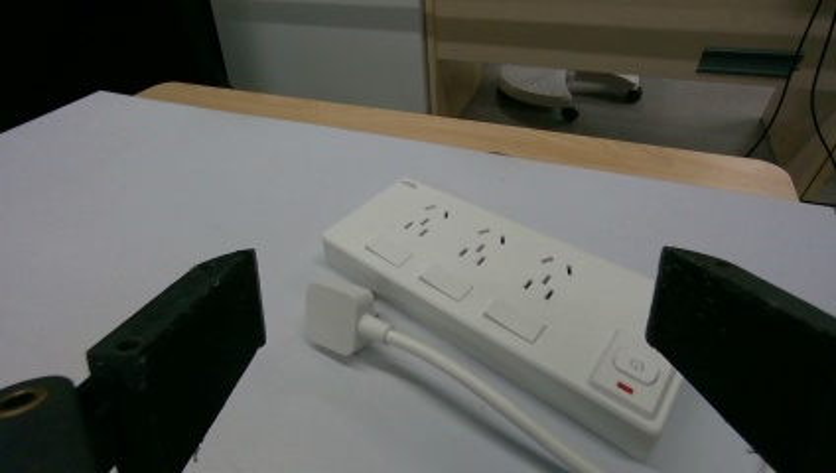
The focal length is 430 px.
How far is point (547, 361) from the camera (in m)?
0.201
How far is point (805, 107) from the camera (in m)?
1.337
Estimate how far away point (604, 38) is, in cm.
120.6
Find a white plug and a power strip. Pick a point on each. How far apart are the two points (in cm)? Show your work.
White plug: at (338, 318), depth ~ 22.6 cm
Power strip: at (493, 296), depth ~ 23.2 cm
Offset across the image ~ 8.4 cm
Depth offset = 23.2 - 22.6 = 0.6 cm
Straight-line distance = sqrt(offset across the image**2 + depth offset**2) = sqrt(8.4**2 + 0.6**2) = 8.4 cm
